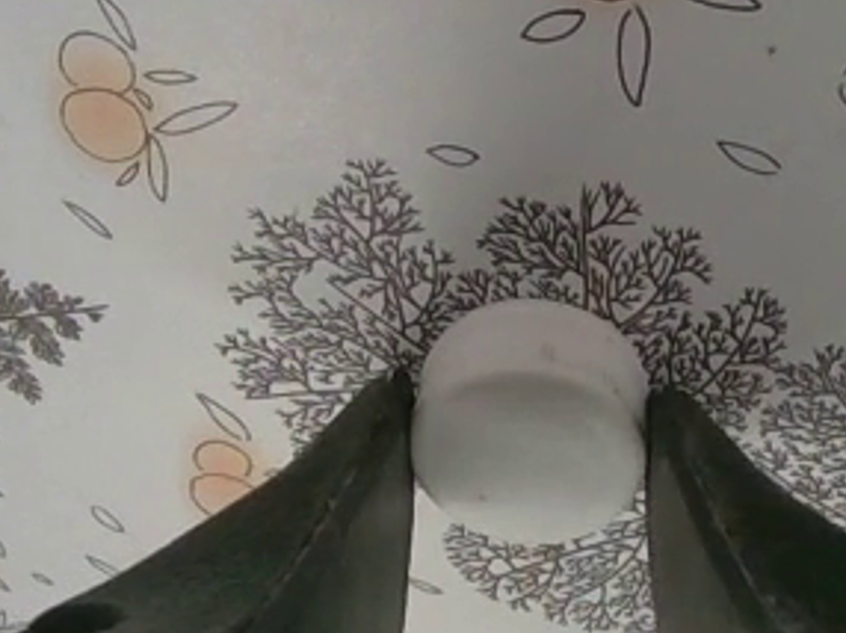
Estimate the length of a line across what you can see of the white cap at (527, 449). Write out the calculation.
Real size: about 3.1 cm
Opposite edges: (522, 542), (537, 300)
Size in the image = sqrt((537 - 522)^2 + (542 - 300)^2) = 242 px
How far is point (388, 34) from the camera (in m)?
0.125
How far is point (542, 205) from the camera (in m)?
0.135
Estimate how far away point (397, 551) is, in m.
0.128
